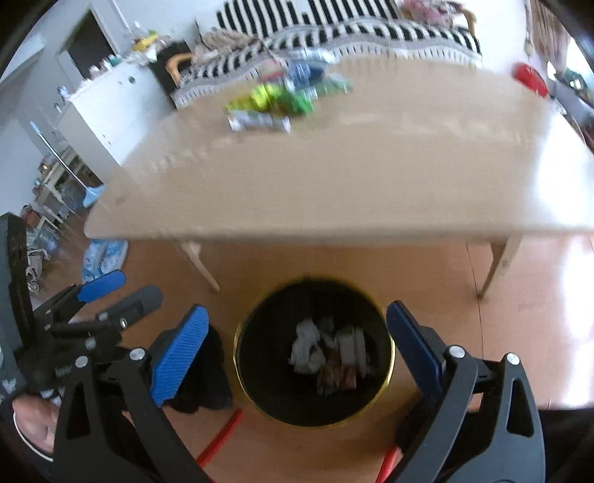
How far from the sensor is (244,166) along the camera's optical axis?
257mm

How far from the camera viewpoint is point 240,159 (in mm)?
269

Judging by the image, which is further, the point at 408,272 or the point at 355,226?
the point at 408,272

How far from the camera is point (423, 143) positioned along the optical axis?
20.1 centimetres

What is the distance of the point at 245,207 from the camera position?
21.7cm

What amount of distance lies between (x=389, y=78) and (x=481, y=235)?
34.0cm

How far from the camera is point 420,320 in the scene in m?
0.499

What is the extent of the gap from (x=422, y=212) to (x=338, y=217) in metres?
0.070

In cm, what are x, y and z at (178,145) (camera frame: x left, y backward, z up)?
(23.9, -38.0, 19.7)

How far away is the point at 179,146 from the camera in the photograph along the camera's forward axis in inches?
14.83

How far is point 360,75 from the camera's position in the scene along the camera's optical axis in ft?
1.127

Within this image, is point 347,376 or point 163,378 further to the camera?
point 347,376

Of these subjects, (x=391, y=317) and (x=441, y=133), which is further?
(x=441, y=133)

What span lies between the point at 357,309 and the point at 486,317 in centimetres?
40.3

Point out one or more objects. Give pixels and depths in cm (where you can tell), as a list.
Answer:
- wooden table (334, 178): 20.5 cm
- white cabinet (108, 111)
- red box (336, 376): 44.5 cm
- striped black-and-white sofa (334, 33)

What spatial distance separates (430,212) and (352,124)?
155 millimetres

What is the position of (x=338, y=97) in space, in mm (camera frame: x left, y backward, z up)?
(-63, -302, 230)

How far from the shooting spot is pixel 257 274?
27.79 inches
